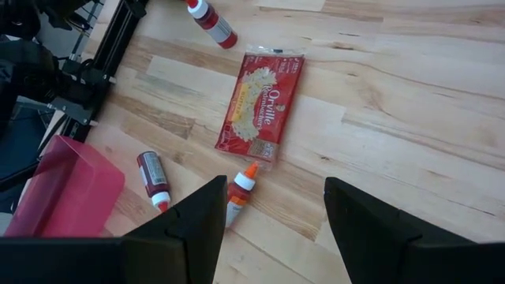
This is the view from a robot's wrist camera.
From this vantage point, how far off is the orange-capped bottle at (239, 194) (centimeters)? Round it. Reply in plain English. The orange-capped bottle at (239, 194) lies at roughly 35 centimeters from the camera.
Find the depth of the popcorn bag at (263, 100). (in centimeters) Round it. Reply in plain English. Measured from the camera, the popcorn bag at (263, 100) is 38 centimeters away.
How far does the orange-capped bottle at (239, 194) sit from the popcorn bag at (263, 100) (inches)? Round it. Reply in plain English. The segment joining the popcorn bag at (263, 100) and the orange-capped bottle at (239, 194) has a length of 6 inches.
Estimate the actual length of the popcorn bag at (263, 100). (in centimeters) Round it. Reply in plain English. The real-world length of the popcorn bag at (263, 100) comes to approximately 17 centimeters.
